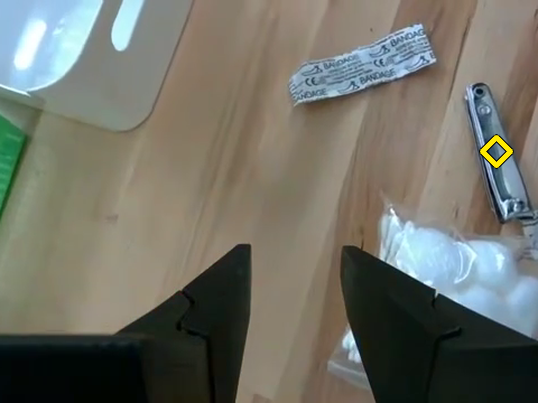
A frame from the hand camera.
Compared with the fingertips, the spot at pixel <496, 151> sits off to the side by 4.5 inches to the right.
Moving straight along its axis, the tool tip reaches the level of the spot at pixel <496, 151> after 3.7 inches.
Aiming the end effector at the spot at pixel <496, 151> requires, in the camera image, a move up.
